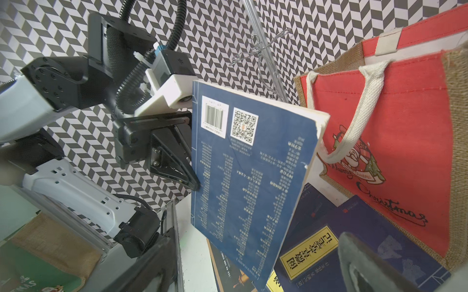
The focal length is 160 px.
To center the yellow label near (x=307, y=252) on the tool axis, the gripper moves 9.6 centimetres to the right and 14.9 centimetres down.
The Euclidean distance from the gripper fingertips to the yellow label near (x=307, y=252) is 20.1 centimetres.
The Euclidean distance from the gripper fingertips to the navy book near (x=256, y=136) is 7.4 centimetres.
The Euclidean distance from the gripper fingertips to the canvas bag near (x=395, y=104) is 18.7 centimetres.
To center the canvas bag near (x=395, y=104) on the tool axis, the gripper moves 14.8 centimetres to the right and 5.5 centimetres up.
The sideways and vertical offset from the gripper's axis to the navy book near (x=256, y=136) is 1.0 centimetres to the right and 3.8 centimetres up.
